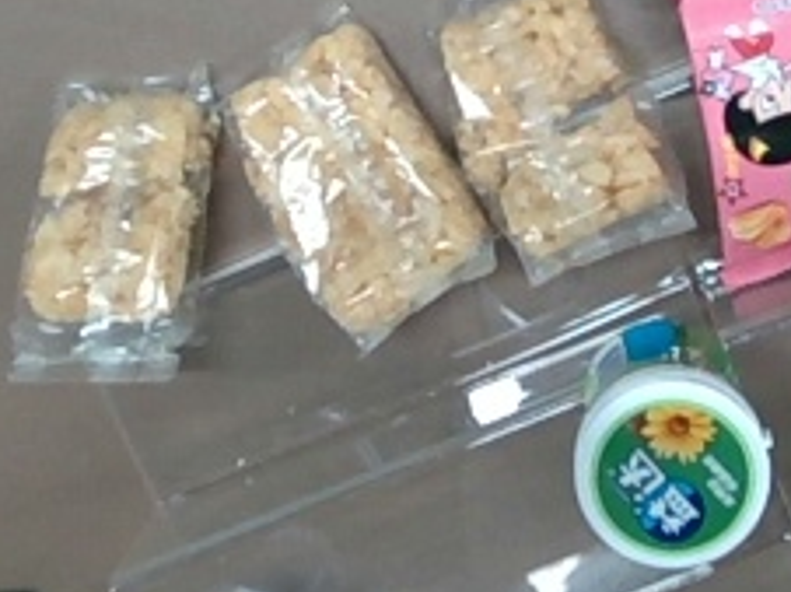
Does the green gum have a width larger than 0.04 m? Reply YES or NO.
YES.
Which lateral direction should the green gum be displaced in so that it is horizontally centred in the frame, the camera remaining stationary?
left
